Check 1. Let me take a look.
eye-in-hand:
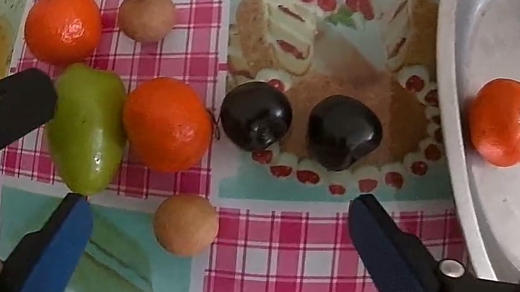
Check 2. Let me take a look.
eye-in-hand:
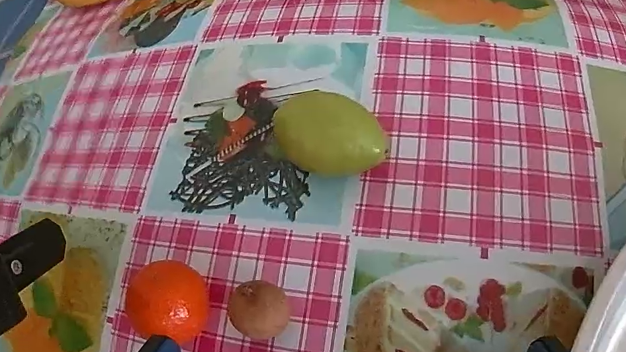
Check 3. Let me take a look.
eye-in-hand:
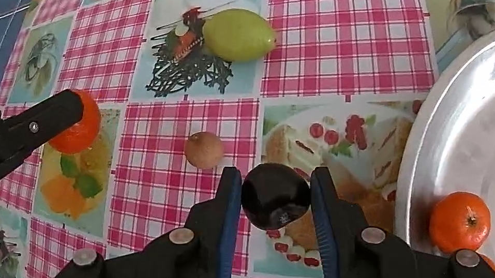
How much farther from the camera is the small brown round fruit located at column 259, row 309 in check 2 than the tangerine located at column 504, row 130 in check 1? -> 60 millimeters.
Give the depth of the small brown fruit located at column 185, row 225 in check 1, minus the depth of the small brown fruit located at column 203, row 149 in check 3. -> -77 millimeters.
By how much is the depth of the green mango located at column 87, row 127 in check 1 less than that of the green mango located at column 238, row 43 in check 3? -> 90 millimeters.
